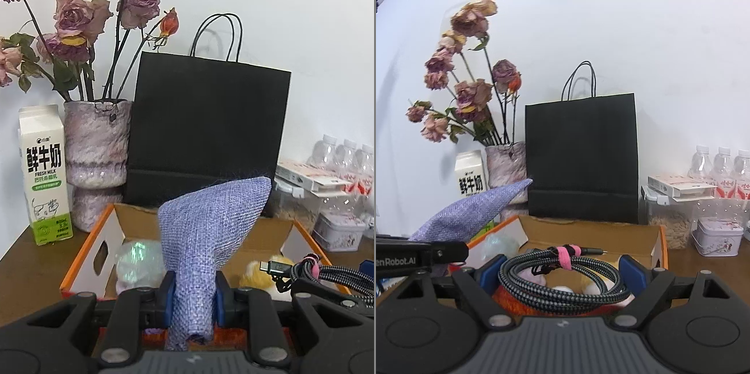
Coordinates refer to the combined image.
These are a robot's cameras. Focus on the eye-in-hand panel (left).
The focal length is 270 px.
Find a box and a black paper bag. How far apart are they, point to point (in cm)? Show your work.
Box: at (88, 255), depth: about 31.2 cm
Black paper bag: at (208, 129), depth: about 42.3 cm
Difference across the image: about 24.1 cm
Depth difference = 42.3 - 31.2 = 11.1 cm
Distance = sqrt(difference across the image^2 + depth difference^2) = sqrt(24.1^2 + 11.1^2) = 26.5 cm
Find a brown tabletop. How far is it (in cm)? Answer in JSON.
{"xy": [13, 273], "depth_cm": 33.5}
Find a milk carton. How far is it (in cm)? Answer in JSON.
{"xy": [45, 176], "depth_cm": 38.0}
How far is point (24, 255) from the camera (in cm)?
37.9
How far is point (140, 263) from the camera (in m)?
0.262
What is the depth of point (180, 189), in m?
0.457
